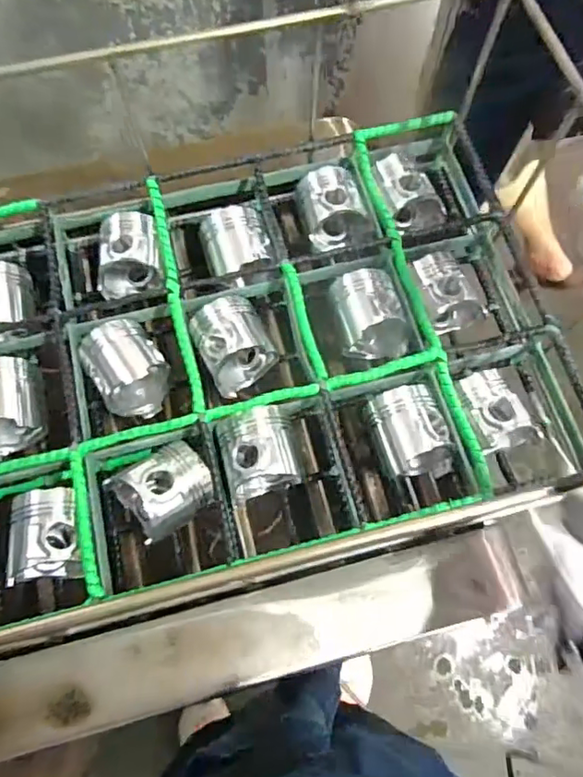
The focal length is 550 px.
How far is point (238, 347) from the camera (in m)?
0.61
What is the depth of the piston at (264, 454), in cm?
60.7
